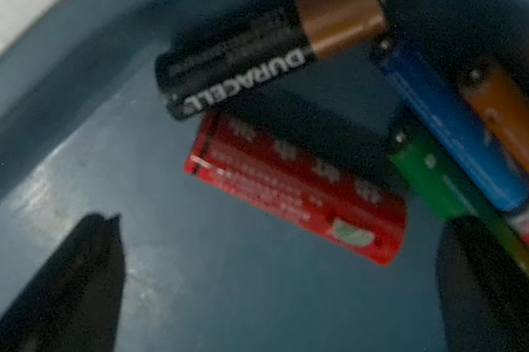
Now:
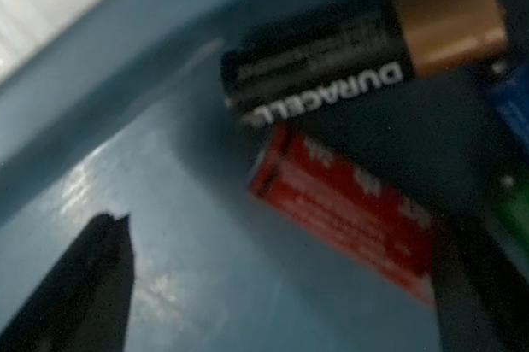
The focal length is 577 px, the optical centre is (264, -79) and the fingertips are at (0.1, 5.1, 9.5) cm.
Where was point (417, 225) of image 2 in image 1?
[328, 181]
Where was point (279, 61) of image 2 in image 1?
[202, 58]
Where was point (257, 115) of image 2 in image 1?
[188, 104]
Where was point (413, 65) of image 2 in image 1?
[312, 50]
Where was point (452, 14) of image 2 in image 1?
[340, 5]
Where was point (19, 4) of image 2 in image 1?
out of view
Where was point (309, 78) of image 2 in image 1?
[229, 68]
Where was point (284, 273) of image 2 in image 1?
[226, 237]
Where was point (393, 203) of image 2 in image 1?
[307, 165]
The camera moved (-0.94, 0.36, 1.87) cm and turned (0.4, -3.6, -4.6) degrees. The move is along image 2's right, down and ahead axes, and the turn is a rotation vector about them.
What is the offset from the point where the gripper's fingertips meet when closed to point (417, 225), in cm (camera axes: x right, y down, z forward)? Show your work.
In image 1: (328, 181)
Lens distortion: small
Without the rotation = (328, 181) rotated by (-0.4, 3.6, 4.6) degrees = (344, 194)
Shift in x = 344 - 417 = -73 px
Pixels from centre = 344 - 264 = 80 px
Depth = (focal length · move right - pixels from centre · move ahead) / shift = (577 · (-0.94) - 80 · 1.87) / (-73) = (-542.38 - 149.6) / (-73) = -691.98 / (-73) = 9.5 cm
Right of the camera ≈ 2.5 cm
Down from the camera ≈ 4.7 cm
Offset = (right, down, depth) - fingertips = (2.5, 4.7, 9.5) - (0.1, 5.1, 9.5) = (2.4, -0.4, 0.0) cm
Is that point where the fingertips would close? maybe
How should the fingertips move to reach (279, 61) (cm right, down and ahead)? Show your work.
In image 1: (202, 58)
Lens distortion: small
Without the rotation = (202, 58) rotated by (-0.4, 3.6, 4.6) degrees = (227, 58)
Shift in x = 227 - 279 = -52 px
Pixels from centre = 227 - 264 = -37 px
Depth = (focal length · move right - pixels from centre · move ahead) / shift = (577 · (-0.94) - (-37) · 1.87) / (-52) = (-542.38 - (-69.19)) / (-52) = -473.19 / (-52) = 9.1 cm
Right of the camera = (x - centre x) · depth / focal length = (279 - 264) · 9.1 / 577 = 0.2 cm
Down from the camera = (y - centre y) · depth / focal length = (61 - (-79)) · 9.1 / 577 = 2.2 cm
Offset = (right, down, depth) - fingertips = (0.2, 2.2, 9.1) - (0.1, 5.1, 9.5) = (0.1, -2.9, -0.4) cm
Is that point where the fingertips would close? no
